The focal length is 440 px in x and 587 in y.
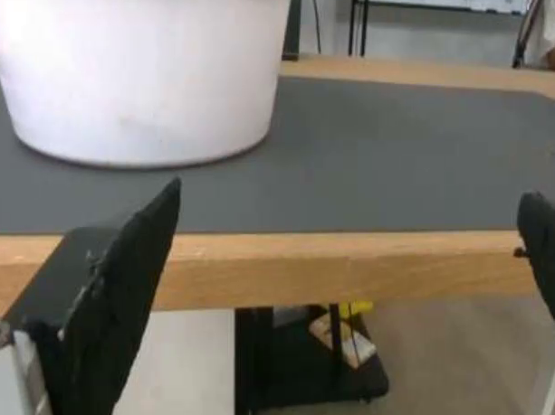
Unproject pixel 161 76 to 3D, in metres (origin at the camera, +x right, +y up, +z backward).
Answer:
(-0.072, 0.062, -0.282)

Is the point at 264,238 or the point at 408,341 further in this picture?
the point at 408,341

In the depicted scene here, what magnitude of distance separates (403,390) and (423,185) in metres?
1.132

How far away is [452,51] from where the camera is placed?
3.179 meters

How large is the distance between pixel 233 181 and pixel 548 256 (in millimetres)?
224

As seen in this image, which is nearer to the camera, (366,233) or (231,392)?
(366,233)

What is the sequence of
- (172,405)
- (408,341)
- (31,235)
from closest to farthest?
(31,235) → (172,405) → (408,341)

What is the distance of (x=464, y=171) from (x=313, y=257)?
6.97 inches

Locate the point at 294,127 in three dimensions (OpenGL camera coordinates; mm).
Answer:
(17, 56, -414)

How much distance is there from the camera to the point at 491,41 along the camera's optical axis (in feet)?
10.493

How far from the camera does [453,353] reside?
1.478 metres

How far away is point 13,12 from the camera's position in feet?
0.911

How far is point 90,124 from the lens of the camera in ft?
0.969

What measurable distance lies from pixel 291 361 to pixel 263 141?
1.010m

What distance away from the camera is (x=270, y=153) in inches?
14.00

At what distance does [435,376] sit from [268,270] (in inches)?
51.73

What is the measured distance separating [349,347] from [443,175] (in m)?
1.082

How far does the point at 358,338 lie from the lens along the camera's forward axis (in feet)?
4.587

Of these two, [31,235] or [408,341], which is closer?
[31,235]

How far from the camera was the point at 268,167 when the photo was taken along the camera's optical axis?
1.085 feet

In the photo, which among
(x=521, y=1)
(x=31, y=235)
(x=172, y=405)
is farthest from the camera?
(x=521, y=1)

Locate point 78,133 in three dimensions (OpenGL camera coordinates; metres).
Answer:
(-0.131, 0.037, -0.301)

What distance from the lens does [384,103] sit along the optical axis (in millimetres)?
523
